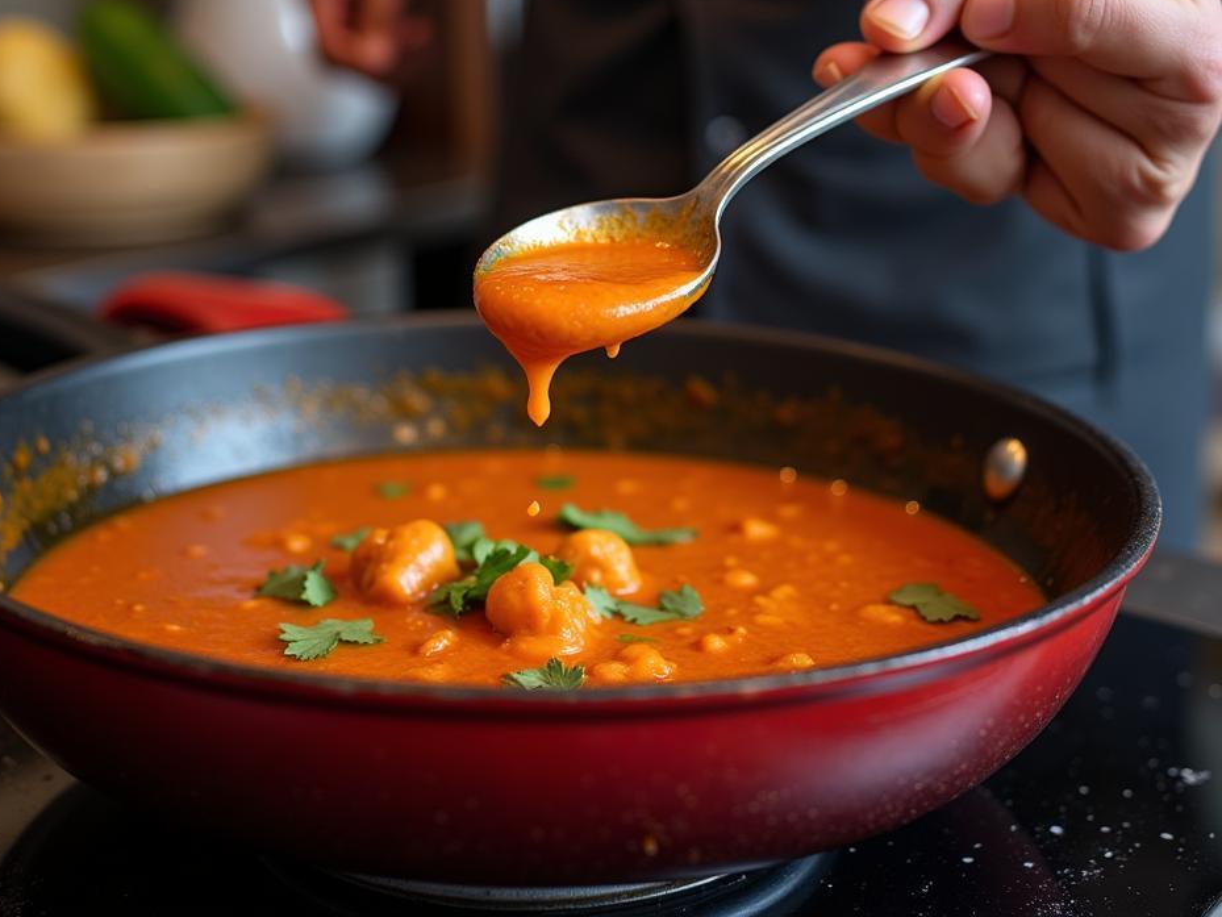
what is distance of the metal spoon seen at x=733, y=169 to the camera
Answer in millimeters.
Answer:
Around 730 millimeters.
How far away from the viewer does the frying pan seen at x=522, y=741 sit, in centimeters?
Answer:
Around 55.1 centimeters.
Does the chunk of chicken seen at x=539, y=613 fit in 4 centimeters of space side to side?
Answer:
Yes.
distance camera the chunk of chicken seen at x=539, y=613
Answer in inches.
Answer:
Around 26.4 inches.
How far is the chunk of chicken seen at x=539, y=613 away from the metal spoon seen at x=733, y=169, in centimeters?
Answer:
Around 13.8 centimeters.
